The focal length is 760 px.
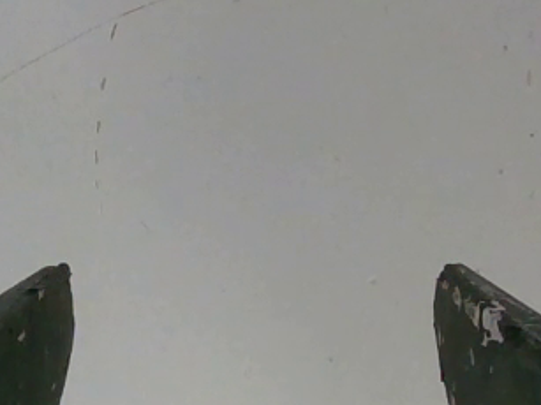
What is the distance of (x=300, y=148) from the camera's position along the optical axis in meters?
0.30

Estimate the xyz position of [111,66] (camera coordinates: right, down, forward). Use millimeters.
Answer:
(-58, -50, 274)

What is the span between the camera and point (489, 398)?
114mm

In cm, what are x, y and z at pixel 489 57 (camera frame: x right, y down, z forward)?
(9.2, -6.1, 31.9)

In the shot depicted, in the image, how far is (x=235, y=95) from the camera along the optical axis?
290mm

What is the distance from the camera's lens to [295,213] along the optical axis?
12.00 inches

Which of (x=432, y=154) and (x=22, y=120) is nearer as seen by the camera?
(x=22, y=120)

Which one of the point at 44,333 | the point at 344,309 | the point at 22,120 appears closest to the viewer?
the point at 44,333

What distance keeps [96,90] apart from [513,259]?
0.639 ft

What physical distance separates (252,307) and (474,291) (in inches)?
7.37

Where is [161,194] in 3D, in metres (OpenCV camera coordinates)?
(-0.042, -0.003, 0.287)

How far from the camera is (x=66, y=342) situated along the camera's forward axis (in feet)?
0.47

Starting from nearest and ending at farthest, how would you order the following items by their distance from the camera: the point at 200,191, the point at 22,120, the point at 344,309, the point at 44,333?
the point at 44,333, the point at 22,120, the point at 200,191, the point at 344,309

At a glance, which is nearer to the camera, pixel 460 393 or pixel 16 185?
pixel 460 393

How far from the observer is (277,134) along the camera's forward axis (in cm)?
29.7

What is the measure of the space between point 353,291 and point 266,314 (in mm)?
38

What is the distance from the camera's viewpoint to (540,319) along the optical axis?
0.11 m

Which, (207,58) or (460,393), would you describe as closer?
(460,393)

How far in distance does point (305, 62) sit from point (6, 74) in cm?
11.2

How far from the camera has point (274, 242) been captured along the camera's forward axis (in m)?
0.30

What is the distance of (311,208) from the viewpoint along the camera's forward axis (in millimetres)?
306

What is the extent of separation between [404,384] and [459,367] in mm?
208

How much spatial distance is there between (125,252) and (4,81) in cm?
7.6
